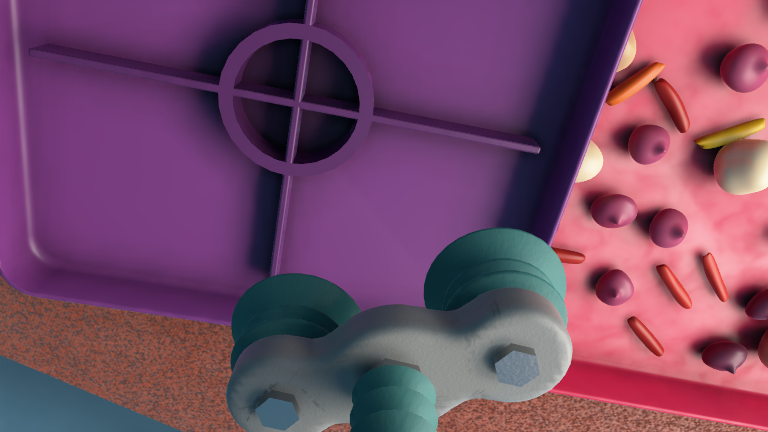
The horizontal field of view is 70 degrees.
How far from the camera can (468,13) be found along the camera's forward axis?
0.39m

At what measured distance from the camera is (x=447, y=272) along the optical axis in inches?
4.87

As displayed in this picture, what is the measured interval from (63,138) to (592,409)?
593mm

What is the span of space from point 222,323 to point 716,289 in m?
0.46

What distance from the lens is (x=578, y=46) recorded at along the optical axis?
1.329 feet

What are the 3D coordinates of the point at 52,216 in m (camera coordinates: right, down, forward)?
(-0.272, 0.000, 0.453)

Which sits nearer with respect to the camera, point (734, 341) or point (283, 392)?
point (283, 392)

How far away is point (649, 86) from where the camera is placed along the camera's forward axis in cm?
46.7

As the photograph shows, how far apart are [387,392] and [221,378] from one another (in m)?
0.57

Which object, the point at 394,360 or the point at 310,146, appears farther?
the point at 310,146

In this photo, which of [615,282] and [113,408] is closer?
[615,282]

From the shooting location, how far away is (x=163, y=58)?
402mm

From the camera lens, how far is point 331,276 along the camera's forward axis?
0.48 meters

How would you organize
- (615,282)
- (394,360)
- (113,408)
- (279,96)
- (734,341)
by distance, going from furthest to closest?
(113,408) > (734,341) > (615,282) > (279,96) > (394,360)

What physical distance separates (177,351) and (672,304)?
522 mm

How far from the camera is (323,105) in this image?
39.4cm

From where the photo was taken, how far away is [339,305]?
0.13 meters

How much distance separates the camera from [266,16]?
391mm

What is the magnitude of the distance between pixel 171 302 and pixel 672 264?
18.28 inches

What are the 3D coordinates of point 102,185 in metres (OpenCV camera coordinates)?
(-0.225, -0.024, 0.443)

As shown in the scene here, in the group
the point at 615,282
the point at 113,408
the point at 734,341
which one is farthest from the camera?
the point at 113,408

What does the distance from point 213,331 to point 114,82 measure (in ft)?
0.95

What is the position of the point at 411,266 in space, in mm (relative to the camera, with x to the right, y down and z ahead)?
(24, 44, 481)
